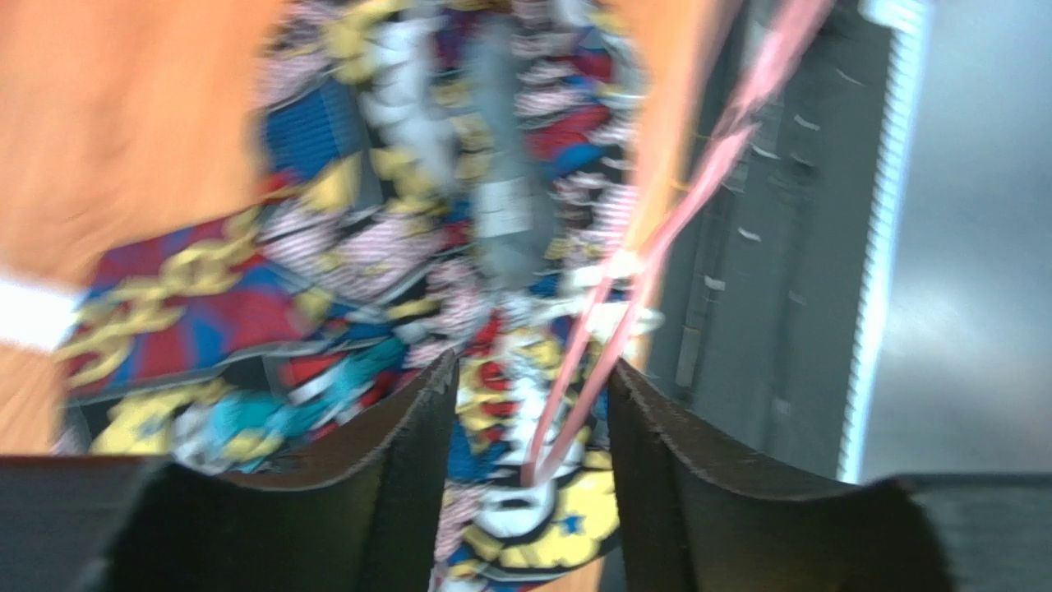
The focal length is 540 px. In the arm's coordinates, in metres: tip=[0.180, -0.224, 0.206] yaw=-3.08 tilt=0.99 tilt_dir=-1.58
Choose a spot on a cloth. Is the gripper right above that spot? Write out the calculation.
Cloth: pixel (265, 317)
Spot straight below the gripper: (502, 365)
Offset right in the picture ~ -0.129 m
Offset up in the picture ~ 0.024 m
Picture right, in the arm's axes = (cos(yaw), sin(yaw)) = (cos(-3.08), sin(-3.08)) = (-0.998, -0.062)
Picture up, in the arm's axes = (-sin(yaw), cos(yaw)) = (0.062, -0.998)
Move = offset right * picture right + offset up * picture up = -0.129 * (-0.998, -0.062) + 0.024 * (0.062, -0.998) = (0.130, -0.016) m
New position = tip + move = (0.180, -0.224) + (0.130, -0.016) = (0.310, -0.240) m
Distance to move = sqrt(0.130**2 + (-0.016)**2) = 0.131 m
Lined up (within 0.02 m)? 0.131 >= 0.02, so no
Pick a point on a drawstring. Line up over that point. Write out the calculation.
Drawstring: pixel (740, 126)
Spot straight below the gripper: (502, 365)
Offset right in the picture ~ 0.173 m
Offset up in the picture ~ 0.174 m
Picture right, in the arm's axes = (cos(yaw), sin(yaw)) = (cos(-3.08), sin(-3.08)) = (-0.998, -0.062)
Picture up, in the arm's axes = (-sin(yaw), cos(yaw)) = (0.062, -0.998)
Move = offset right * picture right + offset up * picture up = 0.173 * (-0.998, -0.062) + 0.174 * (0.062, -0.998) = (-0.162, -0.184) m
New position = tip + move = (0.180, -0.224) + (-0.162, -0.184) = (0.018, -0.408) m
Distance to move = sqrt((-0.162)**2 + (-0.184)**2) = 0.245 m
Lined up to begin with (within 0.02 m)? 0.245 >= 0.02, so no
